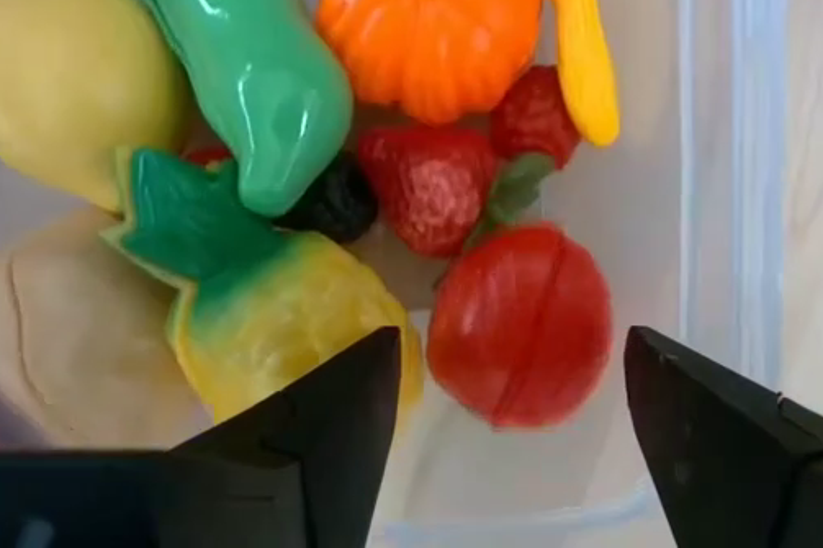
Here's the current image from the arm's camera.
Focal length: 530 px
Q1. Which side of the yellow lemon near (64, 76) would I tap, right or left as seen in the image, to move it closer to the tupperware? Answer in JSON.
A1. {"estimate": "left"}

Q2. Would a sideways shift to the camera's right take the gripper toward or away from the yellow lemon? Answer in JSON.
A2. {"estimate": "away from"}

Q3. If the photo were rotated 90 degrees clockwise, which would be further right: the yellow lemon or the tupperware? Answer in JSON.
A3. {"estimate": "the yellow lemon"}

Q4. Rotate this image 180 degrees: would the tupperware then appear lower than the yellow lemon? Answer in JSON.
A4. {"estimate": "no"}

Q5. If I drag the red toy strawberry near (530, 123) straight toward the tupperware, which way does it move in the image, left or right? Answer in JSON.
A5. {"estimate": "right"}

